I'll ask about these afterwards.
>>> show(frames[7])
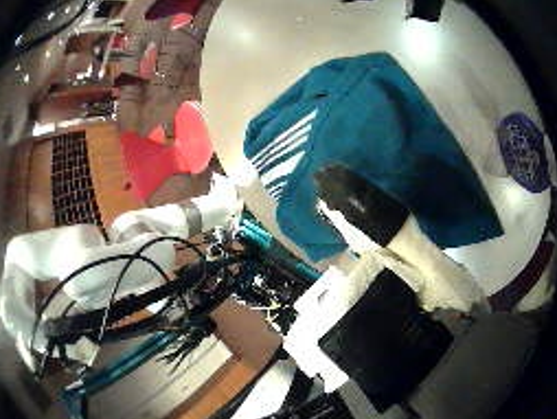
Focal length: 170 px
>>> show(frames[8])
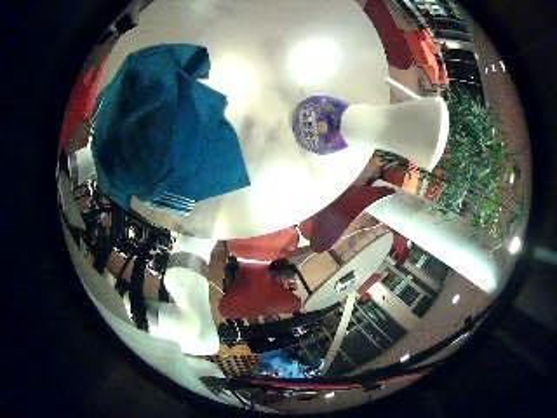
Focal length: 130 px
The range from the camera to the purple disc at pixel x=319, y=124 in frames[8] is 19.0cm.
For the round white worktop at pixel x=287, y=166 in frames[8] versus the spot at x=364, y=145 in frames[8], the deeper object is the round white worktop at pixel x=287, y=166 in frames[8].
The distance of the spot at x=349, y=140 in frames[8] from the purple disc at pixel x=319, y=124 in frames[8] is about 5.7cm.
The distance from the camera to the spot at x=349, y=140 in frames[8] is 15.4cm.
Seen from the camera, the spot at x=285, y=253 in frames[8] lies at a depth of 86.9cm.
